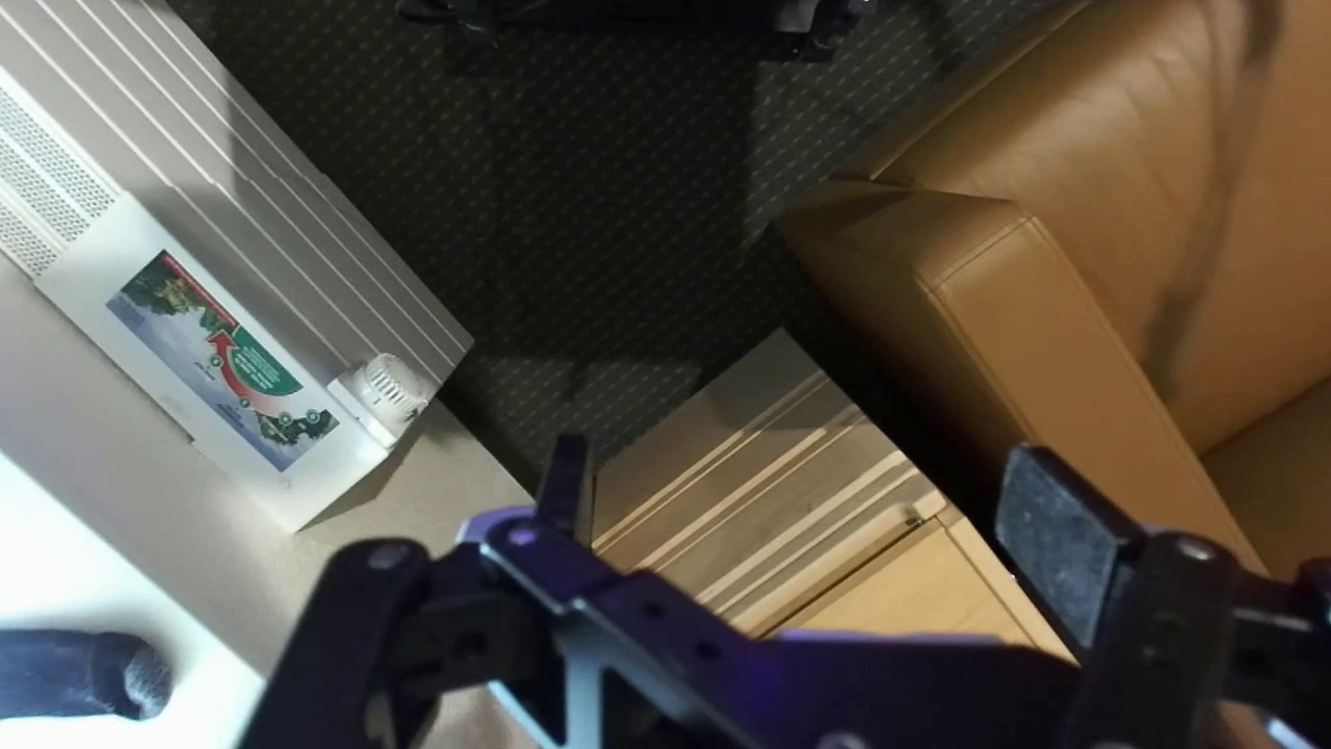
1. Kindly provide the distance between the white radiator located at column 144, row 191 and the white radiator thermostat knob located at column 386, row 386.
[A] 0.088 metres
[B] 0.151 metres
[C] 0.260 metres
[C] 0.260 metres
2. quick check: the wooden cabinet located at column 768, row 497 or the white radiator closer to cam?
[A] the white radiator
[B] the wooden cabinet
[A] the white radiator
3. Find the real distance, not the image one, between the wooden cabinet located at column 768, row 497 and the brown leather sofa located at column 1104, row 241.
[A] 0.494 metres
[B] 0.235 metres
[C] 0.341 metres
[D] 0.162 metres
[A] 0.494 metres
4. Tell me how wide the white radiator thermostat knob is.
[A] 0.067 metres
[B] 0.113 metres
[A] 0.067 metres
